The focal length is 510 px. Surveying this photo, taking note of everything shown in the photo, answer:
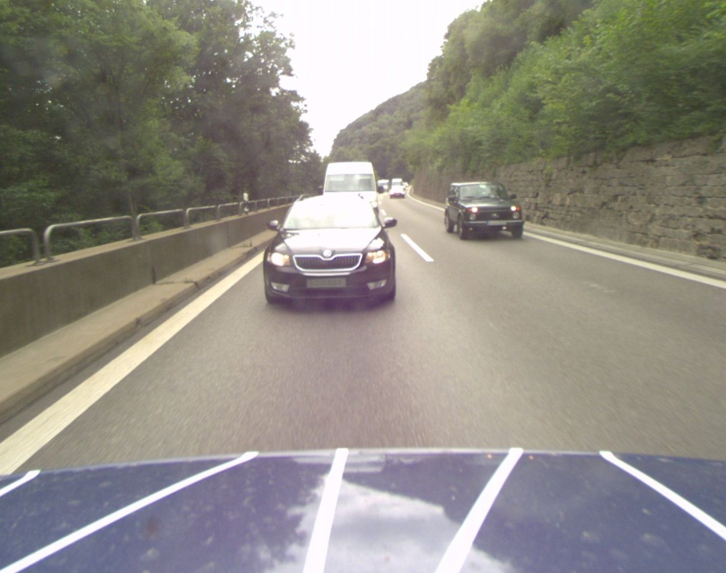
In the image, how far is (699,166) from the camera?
976 cm

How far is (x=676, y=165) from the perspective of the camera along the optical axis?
1048 cm

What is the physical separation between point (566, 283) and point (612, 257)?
10.8 ft

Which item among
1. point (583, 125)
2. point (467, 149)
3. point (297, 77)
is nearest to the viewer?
point (583, 125)

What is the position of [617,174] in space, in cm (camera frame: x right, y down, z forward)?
(630, -284, 1277)

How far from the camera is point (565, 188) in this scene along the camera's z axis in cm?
1577

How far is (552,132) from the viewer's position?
18.1 meters

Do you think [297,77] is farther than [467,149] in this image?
Yes

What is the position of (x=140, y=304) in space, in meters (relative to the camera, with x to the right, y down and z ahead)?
(-3.15, 0.23, 7.30)

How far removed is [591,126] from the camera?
14.2m

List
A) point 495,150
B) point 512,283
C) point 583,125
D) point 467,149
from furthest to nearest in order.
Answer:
point 467,149
point 495,150
point 583,125
point 512,283

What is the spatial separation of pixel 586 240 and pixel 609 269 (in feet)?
13.7

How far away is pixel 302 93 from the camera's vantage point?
3867 centimetres

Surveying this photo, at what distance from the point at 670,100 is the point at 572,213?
16.1ft

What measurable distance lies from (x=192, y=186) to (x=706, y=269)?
71.0 feet

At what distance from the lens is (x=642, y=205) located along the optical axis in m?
11.5

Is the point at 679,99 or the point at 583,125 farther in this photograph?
the point at 583,125

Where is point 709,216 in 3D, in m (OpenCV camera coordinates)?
(6.15, -1.30, 9.33)

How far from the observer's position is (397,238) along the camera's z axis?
16.5 meters

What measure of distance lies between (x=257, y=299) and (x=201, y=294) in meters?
1.05

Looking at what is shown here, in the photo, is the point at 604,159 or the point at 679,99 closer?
the point at 679,99

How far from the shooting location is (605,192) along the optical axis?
43.3ft

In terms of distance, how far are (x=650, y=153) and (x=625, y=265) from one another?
3.03m
